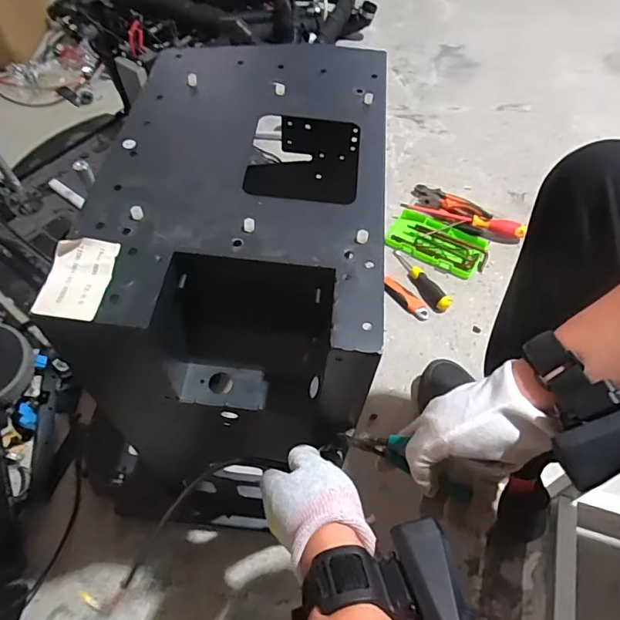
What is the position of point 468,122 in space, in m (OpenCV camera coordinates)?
(0.398, -0.472, 1.215)

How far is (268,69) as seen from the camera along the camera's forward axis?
47.2 centimetres

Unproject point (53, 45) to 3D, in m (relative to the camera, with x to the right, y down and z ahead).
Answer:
(-0.712, -0.733, 1.341)

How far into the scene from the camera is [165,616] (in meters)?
0.638

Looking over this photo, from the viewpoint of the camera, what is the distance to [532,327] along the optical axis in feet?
1.527

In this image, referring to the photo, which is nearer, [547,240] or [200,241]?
[200,241]

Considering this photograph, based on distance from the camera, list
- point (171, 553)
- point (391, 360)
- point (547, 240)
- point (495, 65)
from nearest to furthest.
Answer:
1. point (547, 240)
2. point (171, 553)
3. point (391, 360)
4. point (495, 65)

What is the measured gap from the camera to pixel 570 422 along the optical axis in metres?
0.284

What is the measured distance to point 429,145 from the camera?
1.162m

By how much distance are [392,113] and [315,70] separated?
0.806m

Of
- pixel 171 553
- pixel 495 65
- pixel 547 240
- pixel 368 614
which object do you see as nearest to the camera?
pixel 368 614

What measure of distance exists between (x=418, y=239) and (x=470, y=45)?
781 mm

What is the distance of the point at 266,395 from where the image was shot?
0.403m

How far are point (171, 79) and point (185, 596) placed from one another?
2.080 ft

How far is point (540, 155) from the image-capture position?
3.619 feet

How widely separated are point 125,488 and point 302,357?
464 mm

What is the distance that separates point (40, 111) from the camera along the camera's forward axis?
130.0cm

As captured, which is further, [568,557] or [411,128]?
[411,128]

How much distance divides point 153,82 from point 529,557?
744 mm

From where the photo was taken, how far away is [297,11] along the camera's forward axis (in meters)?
1.406

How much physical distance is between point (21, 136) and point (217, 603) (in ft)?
4.326

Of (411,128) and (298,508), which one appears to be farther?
(411,128)

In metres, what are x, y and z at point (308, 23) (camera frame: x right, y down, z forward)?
(-0.005, -0.789, 1.331)
